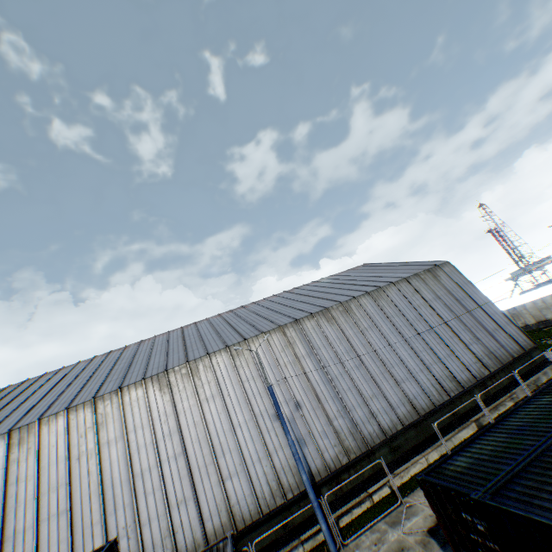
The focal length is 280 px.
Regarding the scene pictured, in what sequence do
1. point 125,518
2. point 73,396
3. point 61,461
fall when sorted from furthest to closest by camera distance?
point 73,396 → point 61,461 → point 125,518

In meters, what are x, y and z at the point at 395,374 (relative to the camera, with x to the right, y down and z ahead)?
(8.68, 7.17, 20.05)

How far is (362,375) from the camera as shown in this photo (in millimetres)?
19781

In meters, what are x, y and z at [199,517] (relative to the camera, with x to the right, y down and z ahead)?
(-3.95, 12.49, 14.30)

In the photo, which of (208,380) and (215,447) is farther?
(208,380)

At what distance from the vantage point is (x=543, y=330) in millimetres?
34156

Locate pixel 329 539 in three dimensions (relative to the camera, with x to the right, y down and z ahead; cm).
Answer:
(232, 1152, 1207)

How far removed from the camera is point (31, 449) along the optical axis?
1542cm

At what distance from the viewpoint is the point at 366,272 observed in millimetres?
32875

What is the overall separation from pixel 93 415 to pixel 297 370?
42.6 ft

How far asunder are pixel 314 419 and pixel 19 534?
15878mm

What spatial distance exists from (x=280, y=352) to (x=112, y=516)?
12572 millimetres

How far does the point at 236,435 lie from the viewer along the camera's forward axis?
16766 millimetres

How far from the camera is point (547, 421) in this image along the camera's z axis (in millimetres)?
9656

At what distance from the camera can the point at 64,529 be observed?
13.6m

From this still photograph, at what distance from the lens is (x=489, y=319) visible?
23844mm

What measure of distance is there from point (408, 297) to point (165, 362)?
20762 millimetres

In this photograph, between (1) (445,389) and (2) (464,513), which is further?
(1) (445,389)

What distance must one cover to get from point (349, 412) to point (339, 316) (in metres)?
7.20

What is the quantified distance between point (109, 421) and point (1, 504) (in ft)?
18.0

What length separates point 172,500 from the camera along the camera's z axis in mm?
14680

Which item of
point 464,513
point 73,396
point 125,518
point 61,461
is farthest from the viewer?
point 73,396

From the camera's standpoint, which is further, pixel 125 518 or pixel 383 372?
pixel 383 372
